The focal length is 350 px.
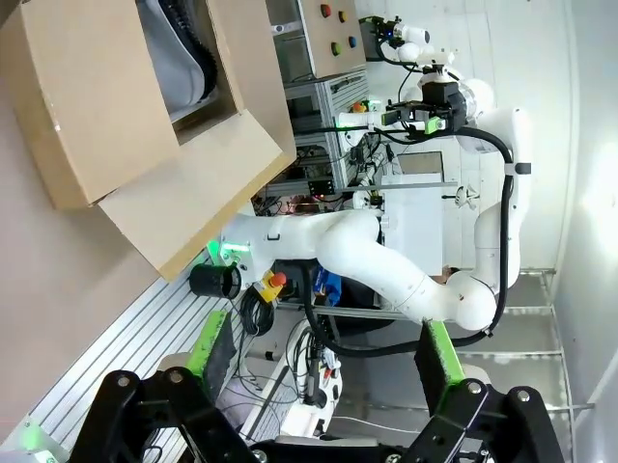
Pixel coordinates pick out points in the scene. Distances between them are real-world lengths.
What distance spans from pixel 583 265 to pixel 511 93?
166.8 cm

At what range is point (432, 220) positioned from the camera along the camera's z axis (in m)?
1.894

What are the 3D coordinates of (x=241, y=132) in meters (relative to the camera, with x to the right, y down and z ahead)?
(-0.111, -0.172, 0.555)

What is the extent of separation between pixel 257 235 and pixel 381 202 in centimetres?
129.8

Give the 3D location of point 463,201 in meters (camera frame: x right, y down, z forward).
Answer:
(1.435, -0.329, 3.030)

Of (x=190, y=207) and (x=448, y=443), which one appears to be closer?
(x=448, y=443)

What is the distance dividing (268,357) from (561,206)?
3217 mm

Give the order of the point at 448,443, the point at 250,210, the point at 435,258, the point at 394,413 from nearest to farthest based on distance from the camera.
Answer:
the point at 448,443 < the point at 250,210 < the point at 435,258 < the point at 394,413

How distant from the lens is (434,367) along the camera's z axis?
0.113 meters

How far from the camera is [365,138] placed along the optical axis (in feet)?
6.889

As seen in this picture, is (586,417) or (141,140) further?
(586,417)

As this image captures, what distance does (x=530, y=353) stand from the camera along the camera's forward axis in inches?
106.96

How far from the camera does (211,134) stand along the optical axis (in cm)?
50.7

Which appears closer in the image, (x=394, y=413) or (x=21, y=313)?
(x=21, y=313)

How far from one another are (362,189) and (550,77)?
7.051ft

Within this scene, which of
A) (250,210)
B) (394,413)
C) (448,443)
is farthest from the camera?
(394,413)

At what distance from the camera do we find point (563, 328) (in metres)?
2.766

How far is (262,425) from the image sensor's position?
87.1 cm

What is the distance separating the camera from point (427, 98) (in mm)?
611

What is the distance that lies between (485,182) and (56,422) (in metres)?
3.344

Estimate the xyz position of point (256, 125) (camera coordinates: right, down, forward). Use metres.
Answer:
(-0.093, -0.195, 0.593)

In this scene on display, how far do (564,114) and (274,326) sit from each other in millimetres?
3029

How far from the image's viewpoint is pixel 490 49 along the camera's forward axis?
7.834 feet
